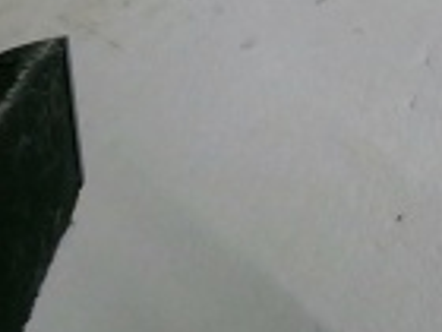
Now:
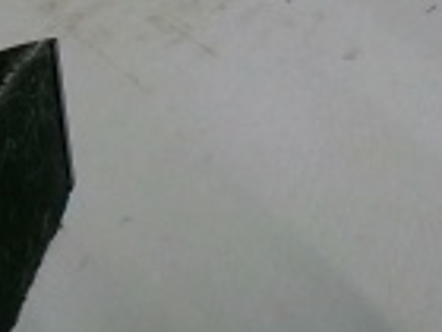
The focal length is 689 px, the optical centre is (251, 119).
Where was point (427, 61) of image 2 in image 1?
[317, 48]
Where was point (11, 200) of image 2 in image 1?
on the gripper
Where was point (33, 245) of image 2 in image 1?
on the gripper
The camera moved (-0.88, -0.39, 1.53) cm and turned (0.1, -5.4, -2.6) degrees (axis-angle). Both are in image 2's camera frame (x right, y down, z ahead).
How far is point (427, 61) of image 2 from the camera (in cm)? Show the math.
In image 1: (317, 48)
Lens distortion: small
Without the rotation = (317, 48) rotated by (-0.1, 5.4, 2.6) degrees = (386, 53)
Disparity in x = 386 - 427 = -41 px
Pixels from centre = 386 - 251 = 135 px
Depth = (focal length * move right - pixels from centre * move ahead) / disparity = (689 * (-0.88) - 135 * 1.53) / (-41) = (-606.32 - 206.55) / (-41) = -812.87 / (-41) = 19.8 cm
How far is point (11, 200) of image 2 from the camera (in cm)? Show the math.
In image 1: it moves with the camera, so can't triangulate
Depth by eye ~ 8.8 cm
